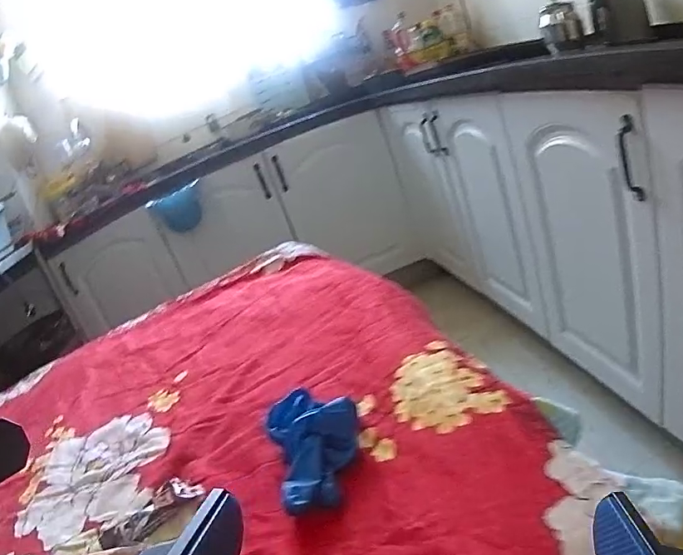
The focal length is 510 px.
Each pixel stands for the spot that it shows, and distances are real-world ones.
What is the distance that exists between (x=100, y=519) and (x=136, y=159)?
2036 mm

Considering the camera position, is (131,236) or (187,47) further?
(187,47)

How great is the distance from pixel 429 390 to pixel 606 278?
2.090 ft

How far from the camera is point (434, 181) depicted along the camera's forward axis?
1.49 m

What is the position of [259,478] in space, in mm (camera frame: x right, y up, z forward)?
(-57, -129, 315)

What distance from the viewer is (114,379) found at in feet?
1.88

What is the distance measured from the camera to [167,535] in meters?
0.29

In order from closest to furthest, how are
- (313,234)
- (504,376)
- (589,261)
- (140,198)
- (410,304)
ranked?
(410,304) → (589,261) → (504,376) → (140,198) → (313,234)

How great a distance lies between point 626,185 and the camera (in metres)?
0.63

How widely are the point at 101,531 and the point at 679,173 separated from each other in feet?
2.37

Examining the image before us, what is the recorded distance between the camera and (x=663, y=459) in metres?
0.76

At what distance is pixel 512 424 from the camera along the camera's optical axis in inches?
10.44

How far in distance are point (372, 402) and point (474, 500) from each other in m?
0.12

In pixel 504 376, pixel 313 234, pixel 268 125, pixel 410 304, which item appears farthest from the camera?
pixel 268 125

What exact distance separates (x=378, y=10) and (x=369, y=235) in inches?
43.53

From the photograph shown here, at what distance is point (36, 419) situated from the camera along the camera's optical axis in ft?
1.83

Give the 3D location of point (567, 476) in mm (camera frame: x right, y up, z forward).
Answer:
(112, -98, 223)

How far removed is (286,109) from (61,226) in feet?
3.43

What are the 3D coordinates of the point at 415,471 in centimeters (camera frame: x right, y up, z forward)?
(4.0, -10.7, 26.6)

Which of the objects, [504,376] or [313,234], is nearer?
[504,376]

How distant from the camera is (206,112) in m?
2.12

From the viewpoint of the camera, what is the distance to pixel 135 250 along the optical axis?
165.5 cm
